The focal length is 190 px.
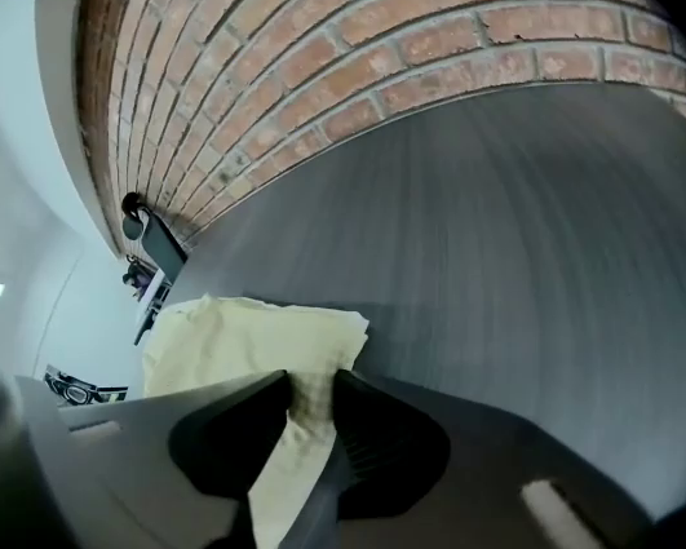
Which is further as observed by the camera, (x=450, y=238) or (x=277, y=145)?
(x=277, y=145)

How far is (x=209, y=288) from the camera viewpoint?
30.2cm

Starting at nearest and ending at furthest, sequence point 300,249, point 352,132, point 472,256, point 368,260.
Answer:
1. point 472,256
2. point 368,260
3. point 300,249
4. point 352,132

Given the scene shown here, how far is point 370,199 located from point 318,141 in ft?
0.768

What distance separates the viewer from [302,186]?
30.3cm

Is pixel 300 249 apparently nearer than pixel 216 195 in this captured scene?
Yes

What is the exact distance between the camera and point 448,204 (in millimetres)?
140

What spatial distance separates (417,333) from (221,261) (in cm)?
36.8

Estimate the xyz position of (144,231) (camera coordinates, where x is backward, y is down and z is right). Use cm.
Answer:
(-65.8, -21.8, -96.5)

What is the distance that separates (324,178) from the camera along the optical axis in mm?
273

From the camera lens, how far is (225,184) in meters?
0.467

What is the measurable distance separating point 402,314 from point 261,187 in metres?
0.486

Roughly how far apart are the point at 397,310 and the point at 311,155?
370 mm

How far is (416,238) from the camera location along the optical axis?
14.0 centimetres

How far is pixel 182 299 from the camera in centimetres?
37.7

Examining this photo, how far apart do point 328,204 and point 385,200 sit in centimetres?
7.7

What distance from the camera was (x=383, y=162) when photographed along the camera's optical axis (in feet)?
0.713

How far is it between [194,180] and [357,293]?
2.116 ft

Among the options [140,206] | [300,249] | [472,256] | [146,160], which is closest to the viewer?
[472,256]

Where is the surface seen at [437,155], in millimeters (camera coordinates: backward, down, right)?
(-175, -118, 98)

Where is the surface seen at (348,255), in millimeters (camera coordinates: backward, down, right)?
(-168, -17, 5)

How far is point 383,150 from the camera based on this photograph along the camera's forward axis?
23.3cm

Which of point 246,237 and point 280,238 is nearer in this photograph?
point 280,238
